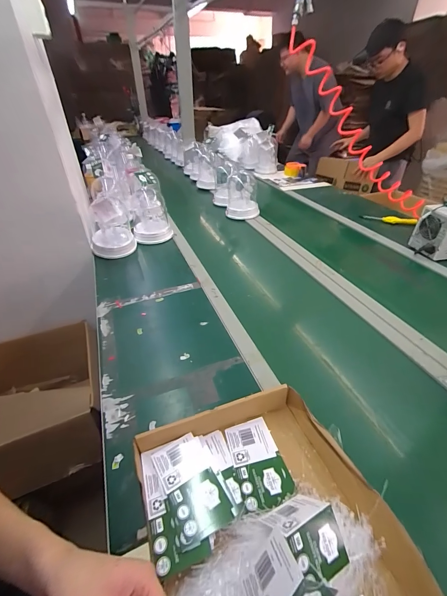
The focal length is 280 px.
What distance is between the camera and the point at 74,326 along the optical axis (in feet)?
3.907

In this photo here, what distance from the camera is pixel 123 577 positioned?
10.27 inches

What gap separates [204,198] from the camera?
1692mm

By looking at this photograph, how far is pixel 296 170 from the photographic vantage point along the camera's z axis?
75.07 inches

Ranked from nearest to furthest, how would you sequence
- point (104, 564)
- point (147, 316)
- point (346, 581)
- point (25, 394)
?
point (104, 564)
point (346, 581)
point (147, 316)
point (25, 394)

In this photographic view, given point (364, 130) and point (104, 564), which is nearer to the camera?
point (104, 564)

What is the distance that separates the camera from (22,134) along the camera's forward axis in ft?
2.625

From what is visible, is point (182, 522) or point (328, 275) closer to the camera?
point (182, 522)

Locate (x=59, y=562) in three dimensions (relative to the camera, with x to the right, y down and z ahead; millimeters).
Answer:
(-157, 253, 269)

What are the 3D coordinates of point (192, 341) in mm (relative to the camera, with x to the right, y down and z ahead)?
(-75, 103, 669)

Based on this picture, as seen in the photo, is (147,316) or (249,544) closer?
(249,544)

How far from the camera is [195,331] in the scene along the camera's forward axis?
0.698 meters

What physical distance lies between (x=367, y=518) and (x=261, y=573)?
16.2cm

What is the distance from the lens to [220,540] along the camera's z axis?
1.193 feet

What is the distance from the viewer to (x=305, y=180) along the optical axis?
1.867 meters

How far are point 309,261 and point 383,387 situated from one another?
44.7 centimetres

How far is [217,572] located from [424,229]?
111.3 centimetres

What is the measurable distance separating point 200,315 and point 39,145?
694 mm

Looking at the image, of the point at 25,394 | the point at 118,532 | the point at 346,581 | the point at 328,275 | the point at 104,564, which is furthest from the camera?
the point at 25,394

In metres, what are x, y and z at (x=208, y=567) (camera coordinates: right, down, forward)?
(-0.018, 0.320, 0.333)

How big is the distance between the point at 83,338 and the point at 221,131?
7.026 feet

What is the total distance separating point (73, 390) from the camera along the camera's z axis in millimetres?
1046

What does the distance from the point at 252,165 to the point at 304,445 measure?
78.05 inches
